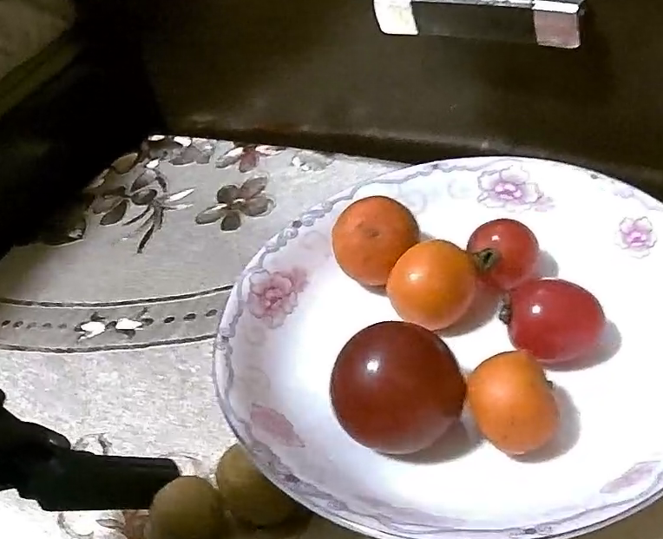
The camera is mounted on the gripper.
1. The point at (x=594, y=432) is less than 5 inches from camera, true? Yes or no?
no
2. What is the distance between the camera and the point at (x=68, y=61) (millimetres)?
416 millimetres
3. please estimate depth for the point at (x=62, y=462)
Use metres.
0.168 metres
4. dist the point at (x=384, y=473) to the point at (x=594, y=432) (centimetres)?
6.9 centimetres
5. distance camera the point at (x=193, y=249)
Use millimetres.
325 millimetres
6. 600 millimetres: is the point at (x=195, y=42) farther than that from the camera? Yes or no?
no
